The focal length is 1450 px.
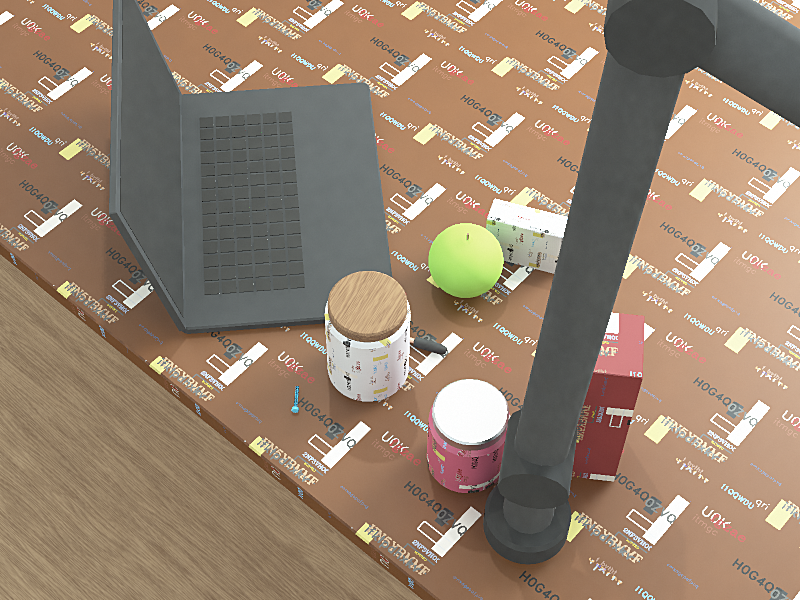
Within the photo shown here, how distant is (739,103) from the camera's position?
5.890 feet

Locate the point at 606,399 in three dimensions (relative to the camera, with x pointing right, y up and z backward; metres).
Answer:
(0.194, -0.094, -1.363)

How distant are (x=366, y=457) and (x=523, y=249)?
0.304 m

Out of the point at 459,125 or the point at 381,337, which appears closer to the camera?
the point at 381,337

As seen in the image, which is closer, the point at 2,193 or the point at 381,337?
the point at 381,337

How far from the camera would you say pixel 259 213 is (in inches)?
65.78

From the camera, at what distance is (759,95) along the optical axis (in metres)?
0.884

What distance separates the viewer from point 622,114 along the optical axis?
922mm

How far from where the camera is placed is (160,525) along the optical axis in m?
2.325

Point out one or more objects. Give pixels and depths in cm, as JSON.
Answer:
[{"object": "laptop", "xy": [240, 190], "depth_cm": 169.0}, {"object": "plug", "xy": [428, 345], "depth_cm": 157.2}]

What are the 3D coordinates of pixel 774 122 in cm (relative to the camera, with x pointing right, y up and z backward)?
(45.9, 21.8, -177.8)

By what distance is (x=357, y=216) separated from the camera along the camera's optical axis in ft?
5.483

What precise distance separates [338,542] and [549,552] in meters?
0.932

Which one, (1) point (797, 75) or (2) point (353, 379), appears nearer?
(1) point (797, 75)

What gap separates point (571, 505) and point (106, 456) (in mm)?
1133

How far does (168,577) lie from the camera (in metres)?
2.273

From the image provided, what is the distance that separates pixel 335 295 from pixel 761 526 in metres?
0.489

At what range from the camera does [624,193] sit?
0.983 metres
